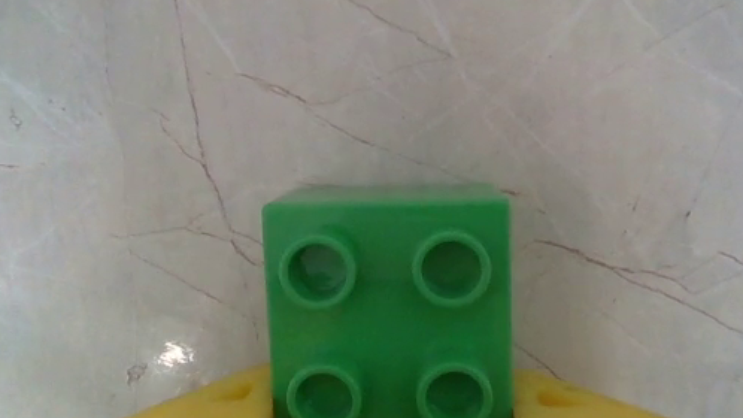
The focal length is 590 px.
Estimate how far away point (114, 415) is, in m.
0.098
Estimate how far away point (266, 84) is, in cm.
9.1
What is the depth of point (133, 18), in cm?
9.2
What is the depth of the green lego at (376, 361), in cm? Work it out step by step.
Real size ≈ 3.0 cm
Opposite edges: (271, 364), (510, 359)
Size in the image = √((510 - 271)² + (364 - 359)²) = 239 px
Distance = focal length × real size / size in the image = 590 × 3.0 / 239 = 7.4 cm
